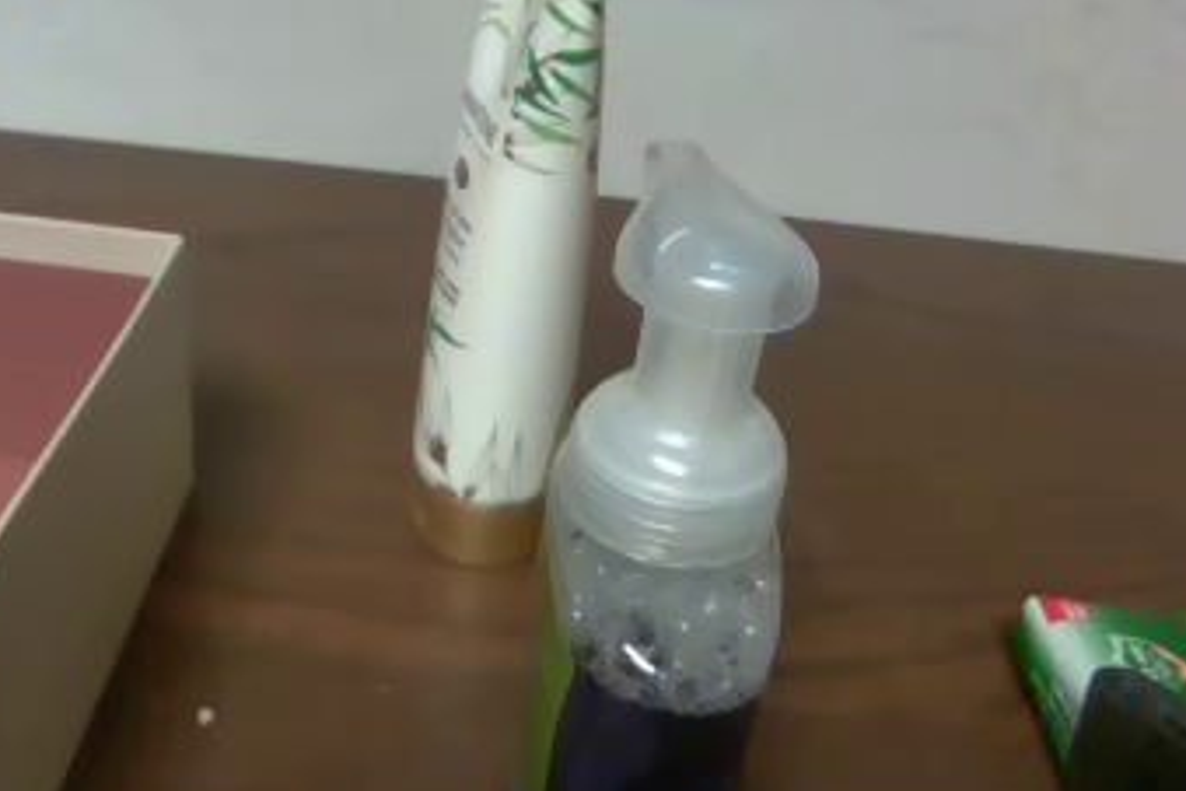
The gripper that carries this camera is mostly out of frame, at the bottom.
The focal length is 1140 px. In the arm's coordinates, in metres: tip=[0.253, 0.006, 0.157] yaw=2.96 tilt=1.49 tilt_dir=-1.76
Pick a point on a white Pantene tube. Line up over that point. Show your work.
White Pantene tube: pixel (526, 148)
Where the gripper would land: below the picture
Offset right in the picture ≈ 0.006 m
Offset up in the picture ≈ 0.213 m
Picture right, in the arm's axes = (cos(yaw), sin(yaw)) = (cos(2.96), sin(2.96)) = (-0.984, 0.181)
Picture up, in the arm's axes = (-sin(yaw), cos(yaw)) = (-0.181, -0.984)
Move = offset right × picture right + offset up × picture up = 0.006 × (-0.984, 0.181) + 0.213 × (-0.181, -0.984) = (-0.044, -0.209) m
Goal = tip + move = (0.253, 0.006) + (-0.044, -0.209) = (0.209, -0.203) m
Distance to move = √((-0.044)² + (-0.209)²) = 0.214 m
Lined up already (within 0.02 m)? 0.214 ≥ 0.02, so no
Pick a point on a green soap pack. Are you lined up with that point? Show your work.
Green soap pack: pixel (1079, 638)
Where the gripper would land: below the picture
Offset right in the picture ≈ 0.169 m
Offset up in the picture ≈ 0.173 m
Picture right, in the arm's axes = (cos(yaw), sin(yaw)) = (cos(2.96), sin(2.96)) = (-0.984, 0.181)
Picture up, in the arm's axes = (-sin(yaw), cos(yaw)) = (-0.181, -0.984)
Move = offset right × picture right + offset up × picture up = 0.169 × (-0.984, 0.181) + 0.173 × (-0.181, -0.984) = (-0.198, -0.140) m
Goal = tip + move = (0.253, 0.006) + (-0.198, -0.140) = (0.055, -0.134) m
Distance to move = √((-0.198)² + (-0.140)²) = 0.242 m
Lined up (within 0.02 m)? 0.242 ≥ 0.02, so no
